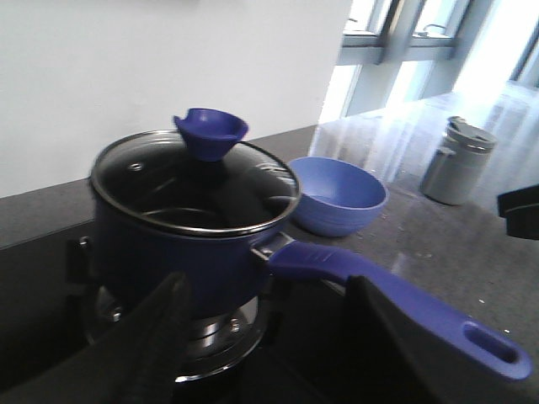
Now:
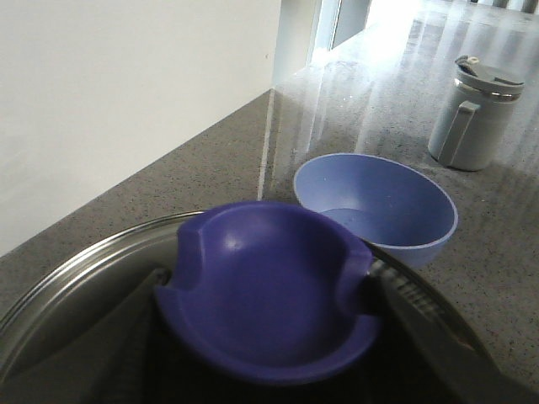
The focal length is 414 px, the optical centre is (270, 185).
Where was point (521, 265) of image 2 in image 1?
[443, 260]
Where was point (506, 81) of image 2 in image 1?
[483, 138]
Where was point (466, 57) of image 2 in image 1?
[456, 117]
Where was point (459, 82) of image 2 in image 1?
[446, 135]
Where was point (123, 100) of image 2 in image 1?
[202, 102]
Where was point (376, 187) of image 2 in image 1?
[352, 187]
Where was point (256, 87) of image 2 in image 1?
[304, 120]
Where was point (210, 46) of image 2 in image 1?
[268, 82]
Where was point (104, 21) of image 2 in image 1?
[200, 54]
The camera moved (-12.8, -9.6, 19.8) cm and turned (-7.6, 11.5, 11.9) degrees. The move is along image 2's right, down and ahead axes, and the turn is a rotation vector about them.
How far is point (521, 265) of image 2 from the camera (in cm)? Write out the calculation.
In image 1: (443, 260)
Lens distortion: small
With the camera's turn undone = (443, 260) rotated by (7.6, -11.5, -11.9) degrees = (356, 175)
Parallax in x = 356 − 521 = -165 px
Pixels from centre = 356 − 270 = 86 px
Depth = (focal length × move right − pixels from centre × move ahead) / parallax = (414 × (-12.8) − 86 × 19.8) / (-165) = (-5299.2 − 1702.8) / (-165) = -7002 / (-165) = 42.4 cm
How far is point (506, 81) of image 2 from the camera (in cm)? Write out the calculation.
In image 1: (483, 138)
Lens distortion: small
With the camera's turn undone = (483, 138) rotated by (7.6, -11.5, -11.9) degrees = (373, 54)
Parallax in x = 373 − 506 = -133 px
Pixels from centre = 373 − 270 = 103 px
Depth = (focal length × move right − pixels from centre × move ahead) / parallax = (414 × (-12.8) − 103 × 19.8) / (-133) = (-5299.2 − 2039.4) / (-133) = -7338.6 / (-133) = 55.2 cm
